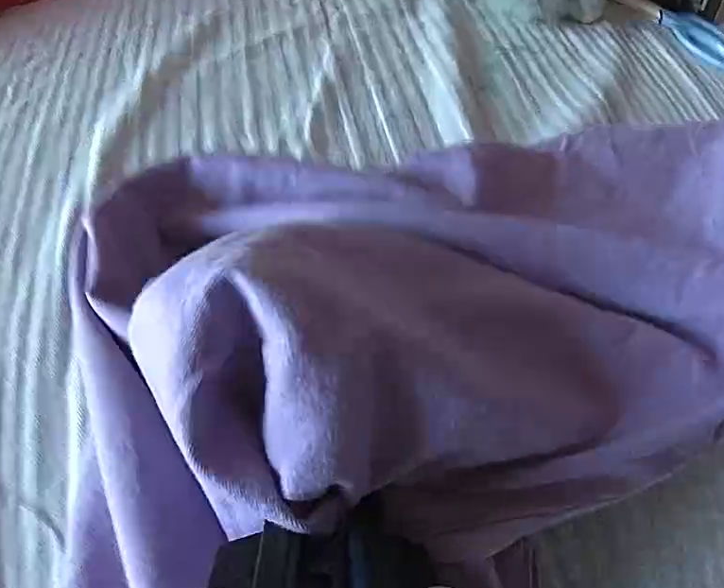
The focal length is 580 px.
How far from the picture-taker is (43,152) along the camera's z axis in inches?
9.28

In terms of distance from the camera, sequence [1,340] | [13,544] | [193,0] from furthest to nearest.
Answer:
[193,0], [1,340], [13,544]

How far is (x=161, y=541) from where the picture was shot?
120 millimetres

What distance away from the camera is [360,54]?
0.284 metres

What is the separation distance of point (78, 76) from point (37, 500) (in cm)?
22.2

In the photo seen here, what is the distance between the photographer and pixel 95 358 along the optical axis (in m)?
0.144

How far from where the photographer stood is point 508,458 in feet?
0.419

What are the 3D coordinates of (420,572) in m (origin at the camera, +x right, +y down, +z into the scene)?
(0.010, 0.045, 0.088)

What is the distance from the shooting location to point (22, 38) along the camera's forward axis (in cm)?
29.5

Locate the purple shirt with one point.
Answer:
(475, 308)

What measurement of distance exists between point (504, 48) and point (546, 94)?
0.042 m

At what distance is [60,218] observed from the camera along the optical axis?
0.704 ft

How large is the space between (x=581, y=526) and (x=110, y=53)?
31.4 centimetres

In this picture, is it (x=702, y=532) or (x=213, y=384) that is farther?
(x=702, y=532)

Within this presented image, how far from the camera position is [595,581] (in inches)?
5.92

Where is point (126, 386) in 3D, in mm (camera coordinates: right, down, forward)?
(-60, 23, 138)

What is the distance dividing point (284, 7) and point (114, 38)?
9.9 cm

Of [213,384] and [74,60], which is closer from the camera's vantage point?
[213,384]
